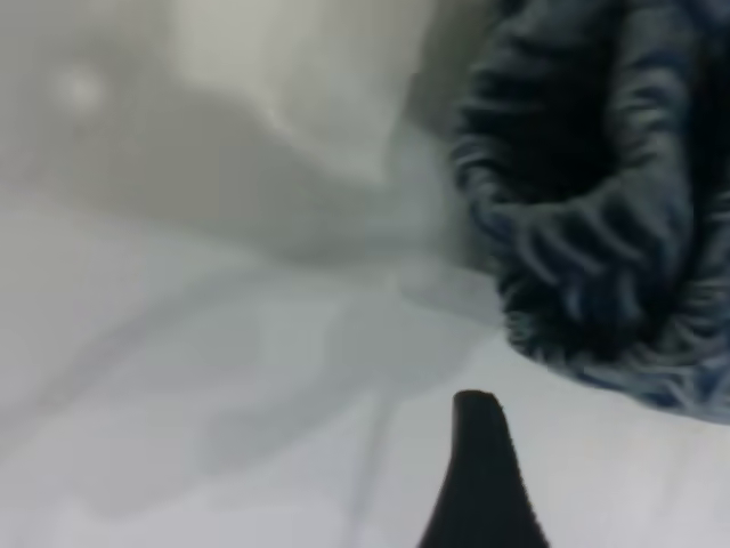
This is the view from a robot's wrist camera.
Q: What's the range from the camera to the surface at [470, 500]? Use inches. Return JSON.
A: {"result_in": 3.6}
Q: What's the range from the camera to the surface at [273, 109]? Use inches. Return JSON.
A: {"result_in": 5.1}
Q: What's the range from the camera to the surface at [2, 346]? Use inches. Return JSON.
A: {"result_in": 4.8}
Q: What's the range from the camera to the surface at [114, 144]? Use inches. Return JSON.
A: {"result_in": 4.8}
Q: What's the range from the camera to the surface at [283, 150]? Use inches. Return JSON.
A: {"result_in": 5.2}
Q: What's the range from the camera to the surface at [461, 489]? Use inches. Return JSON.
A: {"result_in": 3.7}
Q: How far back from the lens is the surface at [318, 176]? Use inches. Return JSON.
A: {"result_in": 5.4}
